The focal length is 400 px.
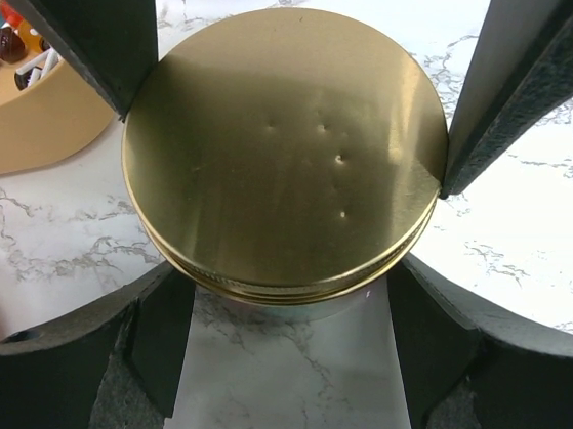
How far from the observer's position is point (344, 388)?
0.136m

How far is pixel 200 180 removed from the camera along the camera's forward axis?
9.4 centimetres

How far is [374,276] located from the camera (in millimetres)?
91

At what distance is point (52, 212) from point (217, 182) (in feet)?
0.362

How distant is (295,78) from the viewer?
0.102 metres

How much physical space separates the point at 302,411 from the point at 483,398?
0.240 ft

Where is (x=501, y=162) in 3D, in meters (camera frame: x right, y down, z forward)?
(0.092, -0.022, 0.168)

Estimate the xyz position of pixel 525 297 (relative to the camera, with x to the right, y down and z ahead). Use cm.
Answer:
(8.8, 3.1, 14.5)

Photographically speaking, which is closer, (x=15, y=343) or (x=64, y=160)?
(x=15, y=343)

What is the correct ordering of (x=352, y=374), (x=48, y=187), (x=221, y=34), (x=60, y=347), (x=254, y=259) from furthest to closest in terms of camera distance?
(x=48, y=187)
(x=352, y=374)
(x=221, y=34)
(x=254, y=259)
(x=60, y=347)

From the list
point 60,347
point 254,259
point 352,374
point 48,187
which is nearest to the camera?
point 60,347

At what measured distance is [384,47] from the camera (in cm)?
10.5

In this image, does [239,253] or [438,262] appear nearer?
[239,253]

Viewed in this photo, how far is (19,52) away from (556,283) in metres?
0.253

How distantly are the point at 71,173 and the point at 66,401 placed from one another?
0.132 metres

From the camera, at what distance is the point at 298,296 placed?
8.9cm

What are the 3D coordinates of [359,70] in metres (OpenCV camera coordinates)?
(0.019, -0.037, 0.102)

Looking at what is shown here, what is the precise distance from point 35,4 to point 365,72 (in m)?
0.072

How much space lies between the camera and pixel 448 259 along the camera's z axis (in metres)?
0.152

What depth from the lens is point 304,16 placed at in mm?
110

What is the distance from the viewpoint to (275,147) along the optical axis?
0.096m

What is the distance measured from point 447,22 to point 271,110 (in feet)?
0.497

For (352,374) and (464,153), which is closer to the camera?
(464,153)
